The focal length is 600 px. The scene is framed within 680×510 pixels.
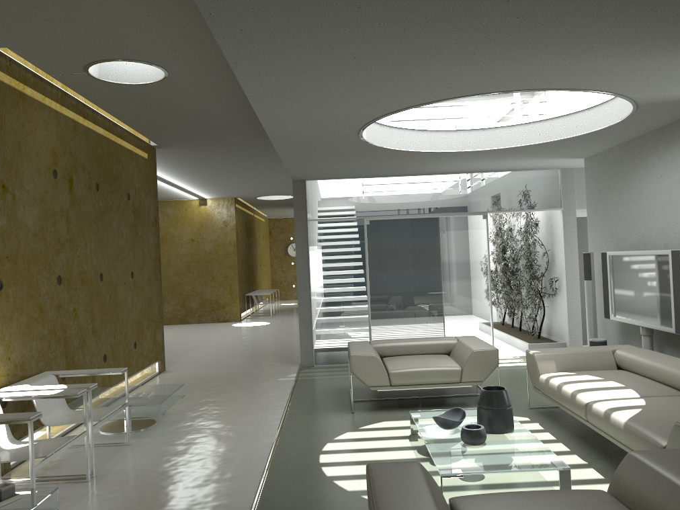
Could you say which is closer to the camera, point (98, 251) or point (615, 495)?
point (615, 495)

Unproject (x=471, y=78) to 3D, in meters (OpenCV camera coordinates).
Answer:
(0.88, -1.19, 4.01)

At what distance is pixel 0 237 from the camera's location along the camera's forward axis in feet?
15.2

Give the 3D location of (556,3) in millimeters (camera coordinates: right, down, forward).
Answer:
(1039, -1206, 2858)

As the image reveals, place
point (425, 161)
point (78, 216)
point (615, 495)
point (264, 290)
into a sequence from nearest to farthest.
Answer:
point (615, 495) < point (78, 216) < point (425, 161) < point (264, 290)

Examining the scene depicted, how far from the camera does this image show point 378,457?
456cm

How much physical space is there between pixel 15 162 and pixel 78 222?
1.24 m

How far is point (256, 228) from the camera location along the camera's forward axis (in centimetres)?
1993

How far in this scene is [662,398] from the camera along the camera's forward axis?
4.28 metres

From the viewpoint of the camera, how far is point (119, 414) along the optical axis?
5.52 metres

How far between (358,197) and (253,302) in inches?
414

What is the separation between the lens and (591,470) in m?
4.09

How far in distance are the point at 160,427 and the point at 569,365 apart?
3.86 metres

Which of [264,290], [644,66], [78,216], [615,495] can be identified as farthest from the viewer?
[264,290]

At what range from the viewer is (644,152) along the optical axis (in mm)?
6332

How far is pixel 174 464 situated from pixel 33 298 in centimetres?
190

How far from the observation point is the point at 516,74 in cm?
398

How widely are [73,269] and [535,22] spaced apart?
4.81 metres

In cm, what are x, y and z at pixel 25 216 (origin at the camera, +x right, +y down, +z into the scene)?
(-265, -32, 503)

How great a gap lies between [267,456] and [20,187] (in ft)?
9.90

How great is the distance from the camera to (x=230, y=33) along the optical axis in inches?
120

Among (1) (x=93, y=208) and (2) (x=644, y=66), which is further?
(1) (x=93, y=208)

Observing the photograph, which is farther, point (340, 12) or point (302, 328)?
point (302, 328)
